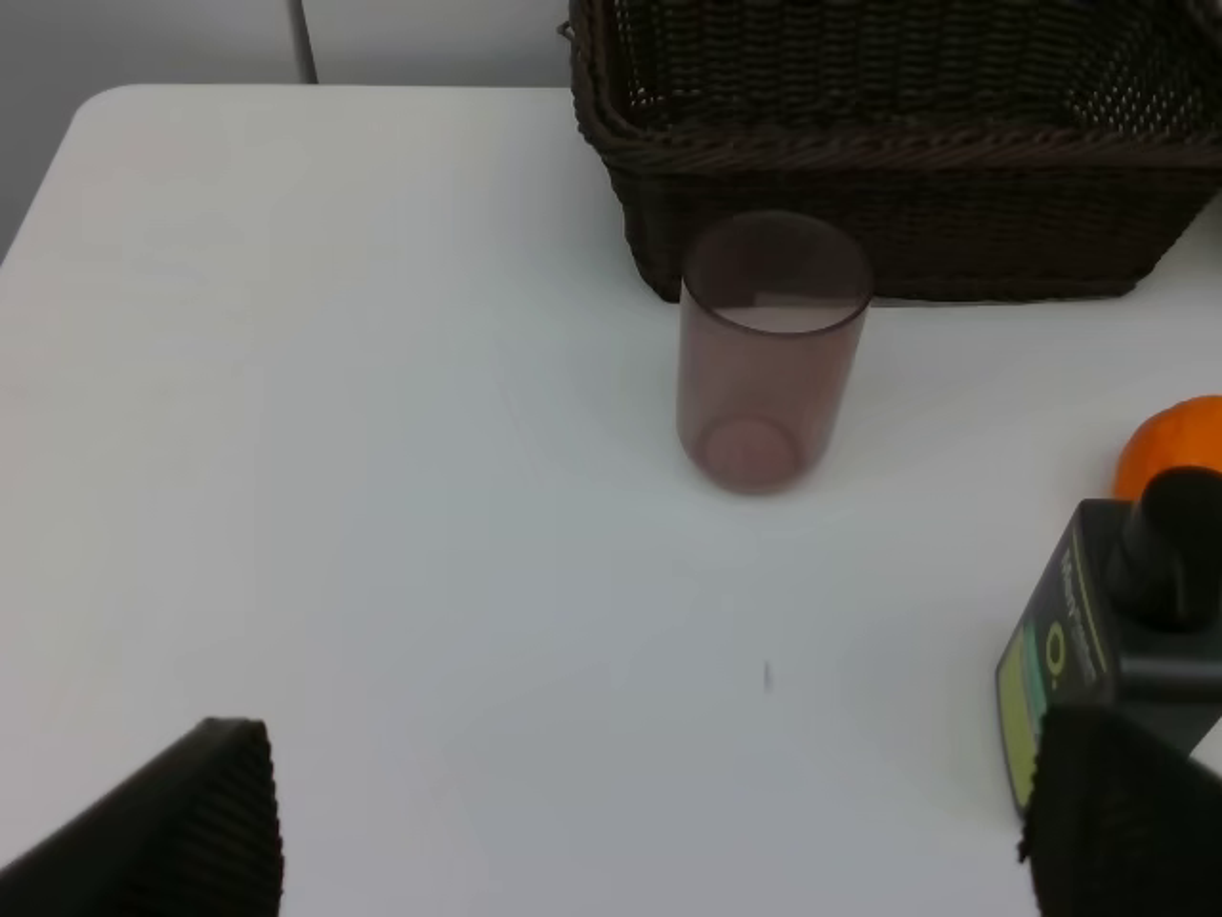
- Please check if the mauve cup's width goes beyond 5.3 inches.
- No.
- What's the distance to the dark basket from the camera position?
- 18.1 inches.
- Which of these is closer to the viewer: the pump bottle or the mauve cup?
- The pump bottle.
- Looking at this photo, what's the depth of the orange?
- 16.9 inches.
